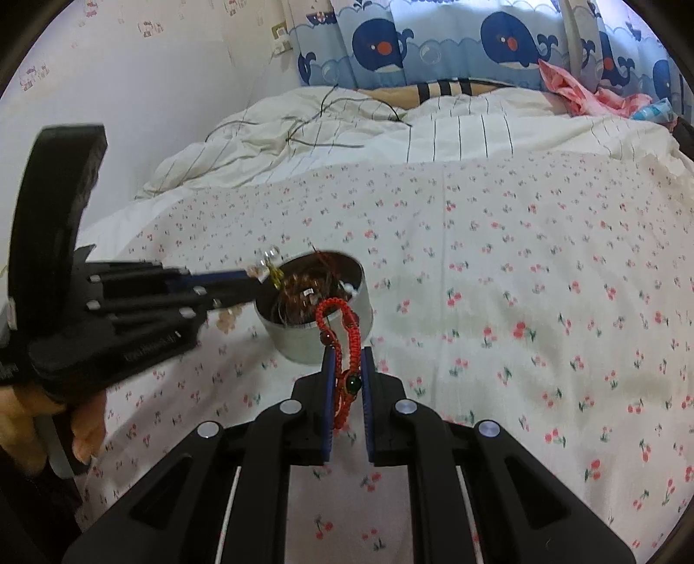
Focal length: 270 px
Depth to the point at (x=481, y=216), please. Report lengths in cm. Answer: 28 cm.
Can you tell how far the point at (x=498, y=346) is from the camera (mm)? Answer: 170 mm.
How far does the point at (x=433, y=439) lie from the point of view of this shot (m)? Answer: 0.06 m.
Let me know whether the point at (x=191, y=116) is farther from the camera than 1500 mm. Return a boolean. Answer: False
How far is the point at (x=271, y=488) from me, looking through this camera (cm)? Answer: 5 cm.
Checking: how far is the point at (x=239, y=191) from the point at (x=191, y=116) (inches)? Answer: 18 in.
